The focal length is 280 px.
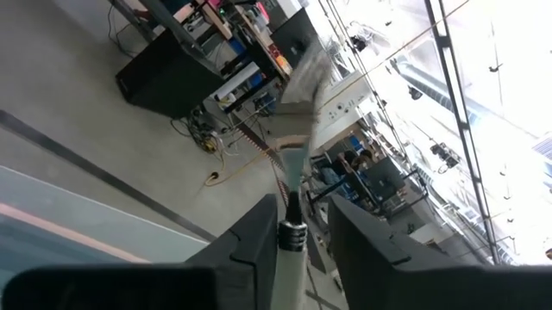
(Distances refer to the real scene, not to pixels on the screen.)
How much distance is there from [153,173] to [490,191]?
4805mm

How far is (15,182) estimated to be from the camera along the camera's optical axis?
121 millimetres

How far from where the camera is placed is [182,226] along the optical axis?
1689 mm

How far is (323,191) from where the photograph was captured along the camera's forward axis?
14.859 ft

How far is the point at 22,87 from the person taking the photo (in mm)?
1319

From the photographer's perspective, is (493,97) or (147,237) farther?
(493,97)

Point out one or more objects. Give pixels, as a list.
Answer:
- white-handled fork (297,164)

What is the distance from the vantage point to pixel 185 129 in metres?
2.49

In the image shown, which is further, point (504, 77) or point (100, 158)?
point (504, 77)

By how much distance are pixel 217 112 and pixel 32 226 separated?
126.11 inches

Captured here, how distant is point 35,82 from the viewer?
140.4cm

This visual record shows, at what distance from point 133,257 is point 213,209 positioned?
1.98m

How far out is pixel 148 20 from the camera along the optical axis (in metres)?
2.42

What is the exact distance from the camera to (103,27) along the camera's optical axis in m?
2.32

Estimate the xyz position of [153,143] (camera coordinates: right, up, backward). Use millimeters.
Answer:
(-877, 100, -1963)

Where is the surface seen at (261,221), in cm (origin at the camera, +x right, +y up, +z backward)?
(-0.5, -1.8, -7.9)

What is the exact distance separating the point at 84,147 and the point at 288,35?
205.3 centimetres

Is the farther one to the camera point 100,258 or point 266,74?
point 266,74
